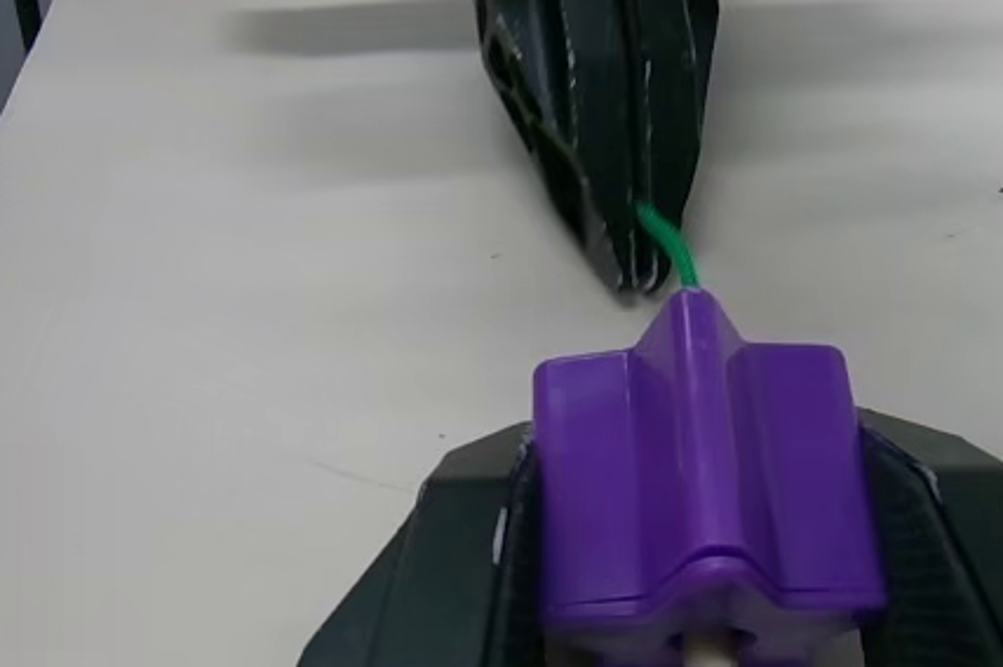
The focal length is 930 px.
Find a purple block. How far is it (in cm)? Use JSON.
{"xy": [705, 503], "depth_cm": 7.4}
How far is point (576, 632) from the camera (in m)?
0.079
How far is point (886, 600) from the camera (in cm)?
7.9
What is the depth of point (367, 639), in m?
0.064
